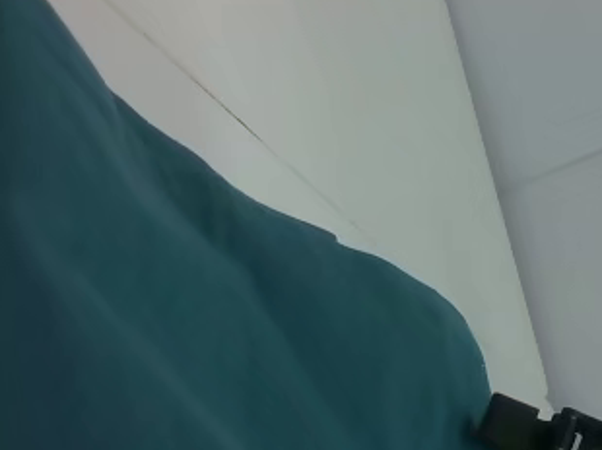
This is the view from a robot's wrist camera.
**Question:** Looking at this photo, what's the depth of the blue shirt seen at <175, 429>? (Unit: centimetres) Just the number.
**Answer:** 27

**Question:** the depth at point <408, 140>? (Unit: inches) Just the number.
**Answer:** 30

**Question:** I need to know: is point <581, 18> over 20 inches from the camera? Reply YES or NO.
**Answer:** YES

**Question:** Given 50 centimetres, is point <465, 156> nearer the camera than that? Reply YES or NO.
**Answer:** NO

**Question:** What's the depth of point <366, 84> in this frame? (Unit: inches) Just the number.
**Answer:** 28

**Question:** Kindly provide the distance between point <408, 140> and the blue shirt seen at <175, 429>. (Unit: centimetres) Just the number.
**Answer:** 50

